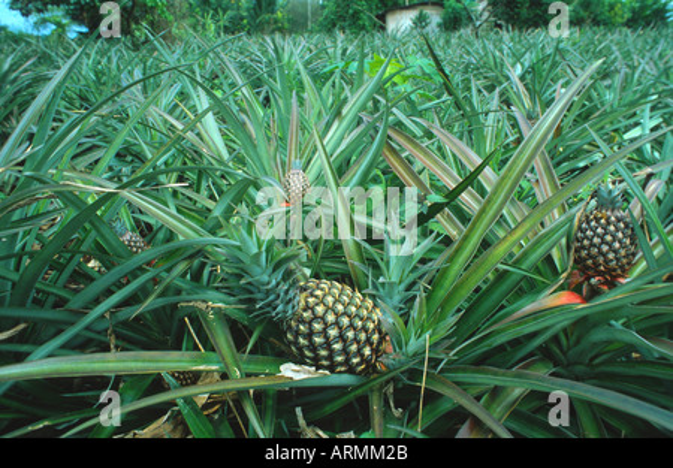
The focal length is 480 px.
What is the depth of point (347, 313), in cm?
66.3
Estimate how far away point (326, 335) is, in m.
0.65
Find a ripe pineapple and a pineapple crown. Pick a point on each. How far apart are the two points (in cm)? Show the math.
Ripe pineapple: pixel (307, 308), depth ≈ 65.7 cm
Pineapple crown: pixel (262, 272), depth ≈ 65.1 cm
Difference across the image ≈ 7.9 cm
Depth difference = 65.7 − 65.1 = 0.6 cm
Straight-line distance = √(difference across the image² + depth difference²) = √(7.9² + 0.6²) = 7.9 cm
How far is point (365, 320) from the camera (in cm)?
67.7
